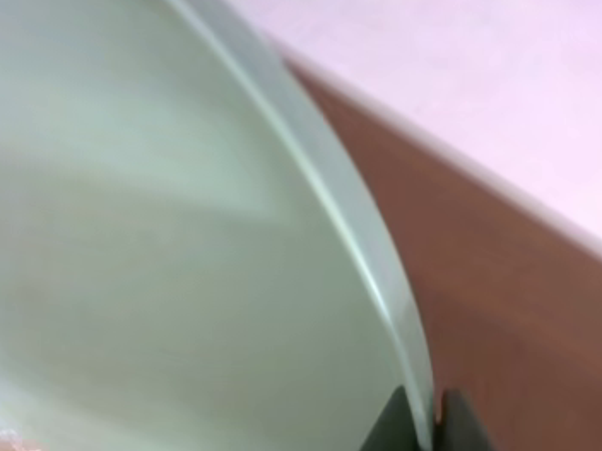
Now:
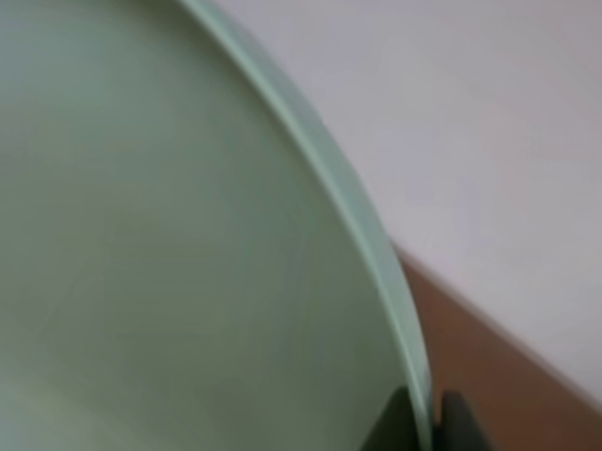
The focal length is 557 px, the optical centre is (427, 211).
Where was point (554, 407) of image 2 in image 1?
out of view
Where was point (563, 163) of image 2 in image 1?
out of view
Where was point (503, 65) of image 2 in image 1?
out of view
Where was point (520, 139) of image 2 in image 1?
out of view
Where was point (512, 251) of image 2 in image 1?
out of view
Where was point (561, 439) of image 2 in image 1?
out of view
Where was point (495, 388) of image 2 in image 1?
out of view
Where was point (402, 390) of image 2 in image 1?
on the gripper
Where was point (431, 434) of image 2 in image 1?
on the gripper
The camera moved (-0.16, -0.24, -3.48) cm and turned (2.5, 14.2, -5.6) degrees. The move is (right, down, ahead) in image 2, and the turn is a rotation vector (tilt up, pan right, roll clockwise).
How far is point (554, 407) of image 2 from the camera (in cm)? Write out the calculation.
Match in image 1: out of view, so can't triangulate
Depth by eye: about 69.2 cm
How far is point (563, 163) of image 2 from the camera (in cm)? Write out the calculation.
Match in image 1: out of view, so can't triangulate
Depth by eye: about 53.3 cm
